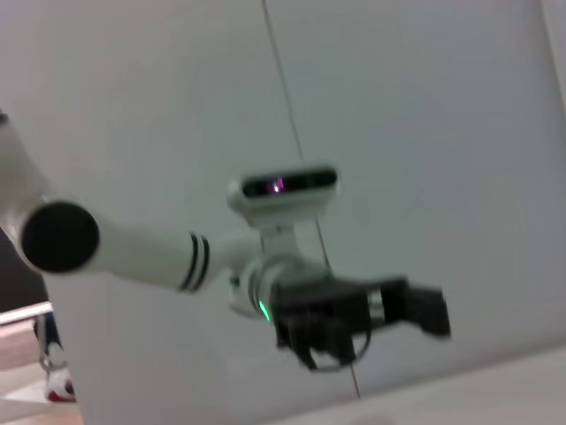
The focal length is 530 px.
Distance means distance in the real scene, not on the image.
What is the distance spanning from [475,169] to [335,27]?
27.8cm

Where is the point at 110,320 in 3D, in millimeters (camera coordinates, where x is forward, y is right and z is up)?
(745, -247, -147)

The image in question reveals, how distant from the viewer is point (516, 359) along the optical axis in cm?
76.1

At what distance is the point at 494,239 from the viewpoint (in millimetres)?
772

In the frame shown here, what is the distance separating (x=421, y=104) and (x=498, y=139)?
0.121 metres

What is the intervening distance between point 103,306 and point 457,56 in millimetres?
599

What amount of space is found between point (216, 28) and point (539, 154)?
1.584ft

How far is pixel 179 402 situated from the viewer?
2.506ft

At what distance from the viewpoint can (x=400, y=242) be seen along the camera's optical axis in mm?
764

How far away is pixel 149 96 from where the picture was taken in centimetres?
72.2

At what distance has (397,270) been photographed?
0.766 metres

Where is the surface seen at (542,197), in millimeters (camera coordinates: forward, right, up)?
(771, 362, 24)

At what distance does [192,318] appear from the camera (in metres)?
0.753

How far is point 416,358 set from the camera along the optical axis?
782 millimetres

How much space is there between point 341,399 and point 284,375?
89mm

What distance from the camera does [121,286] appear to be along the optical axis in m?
0.741

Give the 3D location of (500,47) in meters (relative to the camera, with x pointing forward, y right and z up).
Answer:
(0.752, 0.295, 0.231)

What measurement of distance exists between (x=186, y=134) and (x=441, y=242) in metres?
0.390
